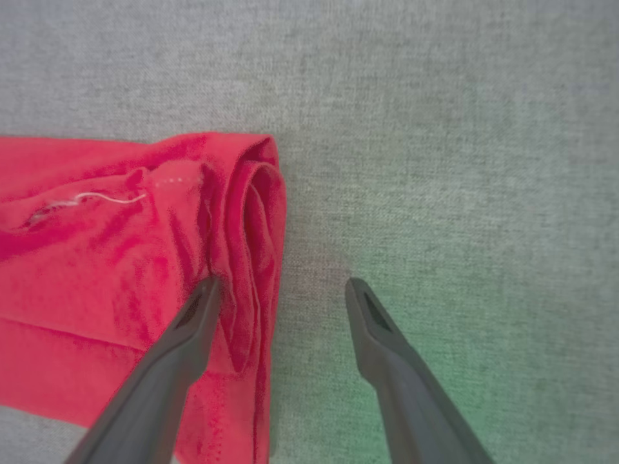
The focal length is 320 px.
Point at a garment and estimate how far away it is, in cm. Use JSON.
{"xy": [45, 242], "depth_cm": 11.7}
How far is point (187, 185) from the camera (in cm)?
9.5
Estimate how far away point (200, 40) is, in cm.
12.3
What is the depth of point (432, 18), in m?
0.110
